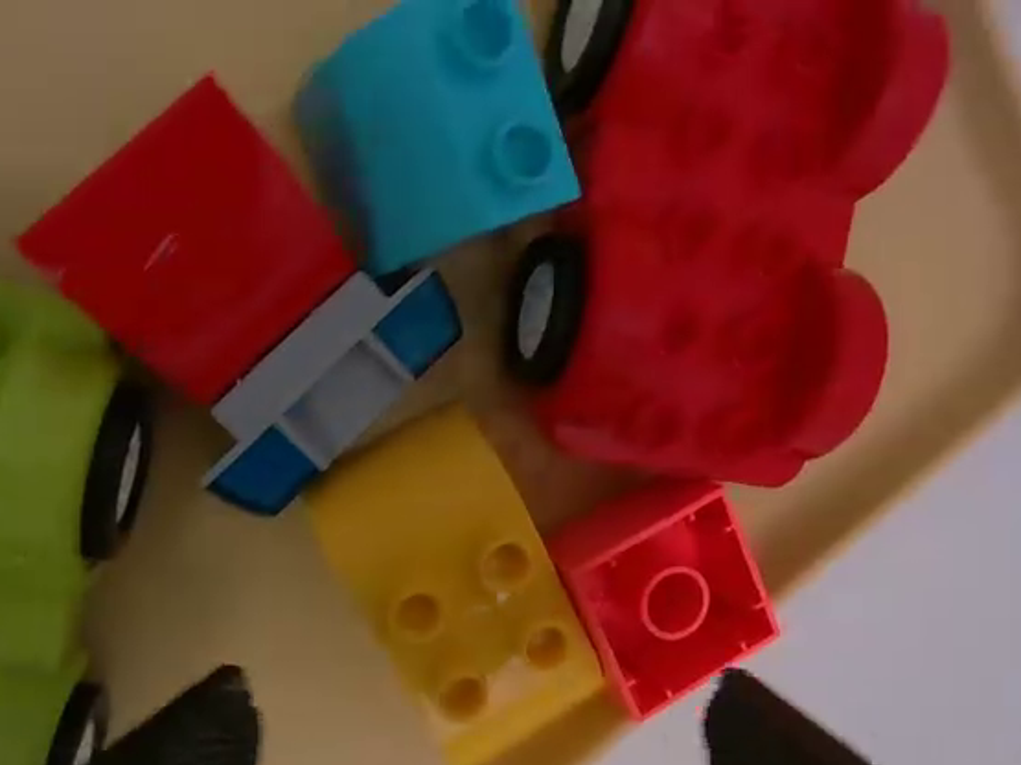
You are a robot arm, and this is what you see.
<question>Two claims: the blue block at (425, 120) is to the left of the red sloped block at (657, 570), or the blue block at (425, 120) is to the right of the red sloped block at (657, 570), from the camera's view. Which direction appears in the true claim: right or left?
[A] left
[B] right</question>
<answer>A</answer>
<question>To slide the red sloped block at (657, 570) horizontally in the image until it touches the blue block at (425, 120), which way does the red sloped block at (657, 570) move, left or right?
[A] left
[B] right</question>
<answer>A</answer>
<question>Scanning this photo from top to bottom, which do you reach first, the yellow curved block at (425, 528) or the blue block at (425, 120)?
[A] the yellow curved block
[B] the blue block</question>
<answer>B</answer>
